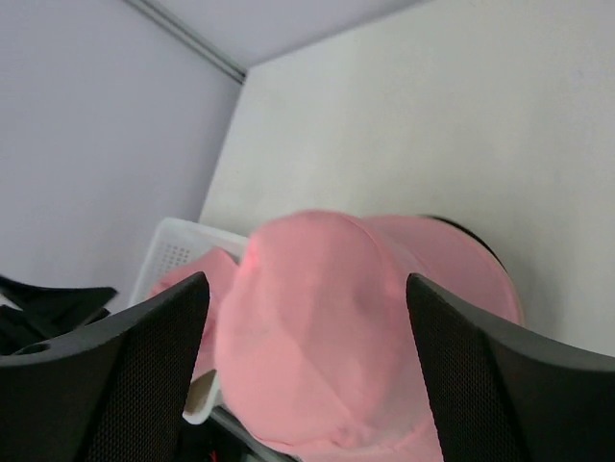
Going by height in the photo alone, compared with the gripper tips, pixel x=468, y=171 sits higher.
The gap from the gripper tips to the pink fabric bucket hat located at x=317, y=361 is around 10.0 centimeters.
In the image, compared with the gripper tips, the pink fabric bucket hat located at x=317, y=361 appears lower.
